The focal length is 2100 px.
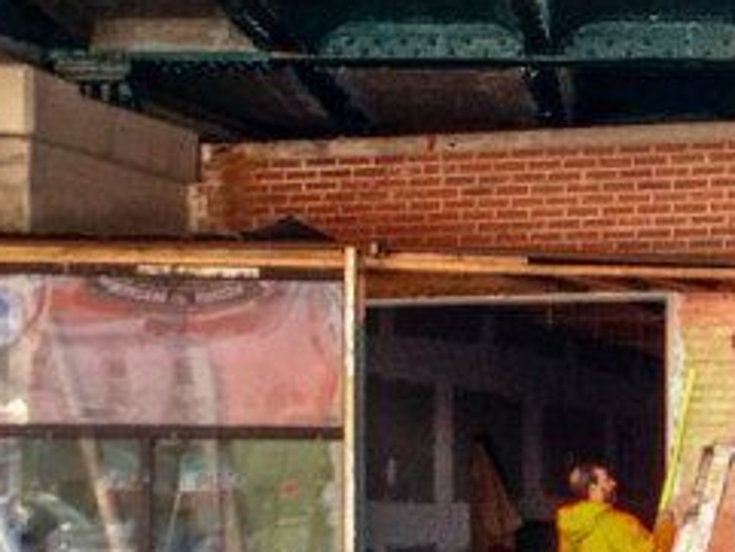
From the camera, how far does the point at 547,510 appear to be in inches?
709

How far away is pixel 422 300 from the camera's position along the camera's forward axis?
1318 centimetres

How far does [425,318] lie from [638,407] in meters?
4.18

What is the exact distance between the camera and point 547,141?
42.9 feet

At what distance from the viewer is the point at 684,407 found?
490 inches

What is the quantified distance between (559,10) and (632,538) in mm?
3165

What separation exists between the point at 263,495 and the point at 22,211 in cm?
211

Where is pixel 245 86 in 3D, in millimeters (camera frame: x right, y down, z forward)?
(-817, -1269, 14350)

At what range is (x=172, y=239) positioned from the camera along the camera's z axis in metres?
11.5

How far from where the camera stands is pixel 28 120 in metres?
12.0

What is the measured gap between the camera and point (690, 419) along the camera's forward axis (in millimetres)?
12551

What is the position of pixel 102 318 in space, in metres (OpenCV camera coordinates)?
(-1.43, 0.23, 11.49)

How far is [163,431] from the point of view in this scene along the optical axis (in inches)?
452

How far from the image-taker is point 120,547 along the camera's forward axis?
11407mm

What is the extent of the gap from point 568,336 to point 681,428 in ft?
19.1

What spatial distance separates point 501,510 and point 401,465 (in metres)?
1.11

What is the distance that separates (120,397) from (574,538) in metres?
2.75

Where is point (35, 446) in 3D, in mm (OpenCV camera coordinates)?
(-1782, 920, 11387)
